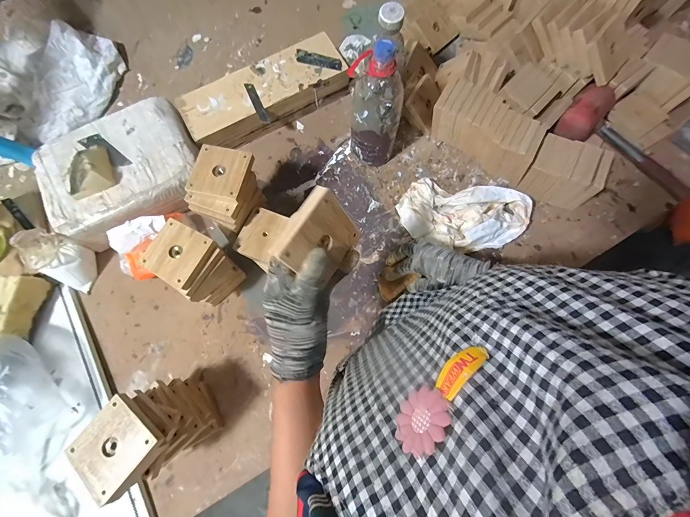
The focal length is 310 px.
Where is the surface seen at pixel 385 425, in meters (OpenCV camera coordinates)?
(0.026, 0.108, 0.200)

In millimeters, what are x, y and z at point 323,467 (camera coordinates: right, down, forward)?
(-15, 142, 211)

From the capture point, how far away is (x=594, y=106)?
0.57 meters

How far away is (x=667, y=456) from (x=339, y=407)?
0.615 ft

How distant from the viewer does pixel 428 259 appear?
471 mm

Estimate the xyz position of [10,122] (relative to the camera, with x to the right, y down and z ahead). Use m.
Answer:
(-0.740, -0.300, 0.688)

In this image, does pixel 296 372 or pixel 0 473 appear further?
pixel 0 473

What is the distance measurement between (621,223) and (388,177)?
452 millimetres

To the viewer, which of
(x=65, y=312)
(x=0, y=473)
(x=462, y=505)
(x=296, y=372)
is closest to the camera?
(x=462, y=505)

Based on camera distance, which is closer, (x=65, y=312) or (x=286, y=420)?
(x=286, y=420)

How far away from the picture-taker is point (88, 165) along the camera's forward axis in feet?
1.67

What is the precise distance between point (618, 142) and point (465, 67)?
33.5 cm

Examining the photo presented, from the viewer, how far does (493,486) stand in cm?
14.2

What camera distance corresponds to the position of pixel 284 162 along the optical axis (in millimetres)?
661

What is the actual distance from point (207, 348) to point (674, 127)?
103.1 centimetres

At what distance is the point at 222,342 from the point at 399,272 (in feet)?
1.12

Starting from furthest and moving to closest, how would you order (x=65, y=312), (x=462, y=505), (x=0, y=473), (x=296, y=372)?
(x=65, y=312) > (x=0, y=473) > (x=296, y=372) > (x=462, y=505)

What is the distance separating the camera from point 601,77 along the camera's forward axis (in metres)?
0.59

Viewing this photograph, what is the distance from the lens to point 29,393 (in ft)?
1.57

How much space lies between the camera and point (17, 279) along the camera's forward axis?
0.53 meters

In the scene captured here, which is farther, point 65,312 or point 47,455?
point 65,312

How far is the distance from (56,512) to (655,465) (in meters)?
0.73

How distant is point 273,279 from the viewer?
12.49 inches
